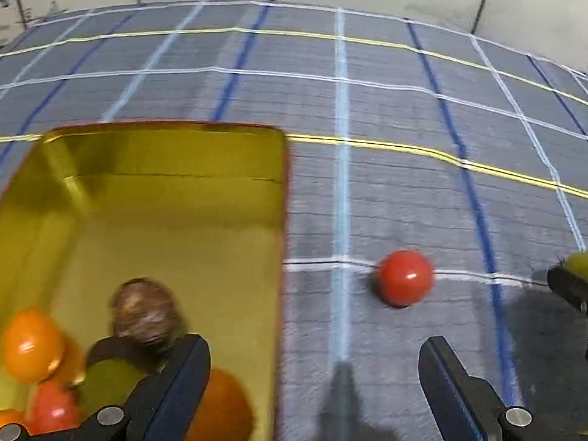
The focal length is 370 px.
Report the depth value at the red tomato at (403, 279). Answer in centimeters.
19.1 centimeters.
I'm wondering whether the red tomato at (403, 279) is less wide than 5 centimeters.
Yes.
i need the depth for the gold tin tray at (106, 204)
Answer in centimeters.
23.1 centimeters.
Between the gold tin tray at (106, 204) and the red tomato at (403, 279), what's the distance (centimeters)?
20.0 centimeters.
